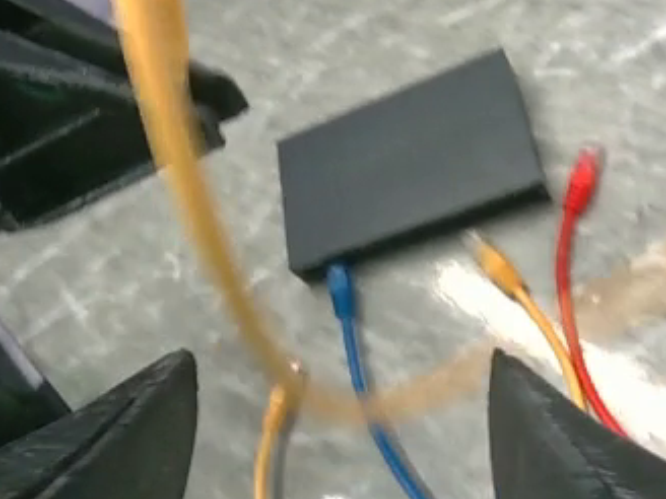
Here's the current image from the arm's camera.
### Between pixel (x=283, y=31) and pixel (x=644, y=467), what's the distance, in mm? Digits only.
564

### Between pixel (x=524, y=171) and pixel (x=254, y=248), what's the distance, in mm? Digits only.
192

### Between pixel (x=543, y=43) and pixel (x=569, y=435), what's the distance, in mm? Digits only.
440

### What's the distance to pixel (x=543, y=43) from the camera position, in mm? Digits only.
498

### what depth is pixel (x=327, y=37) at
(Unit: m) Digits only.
0.590

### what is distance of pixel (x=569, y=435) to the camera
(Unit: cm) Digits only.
9.9

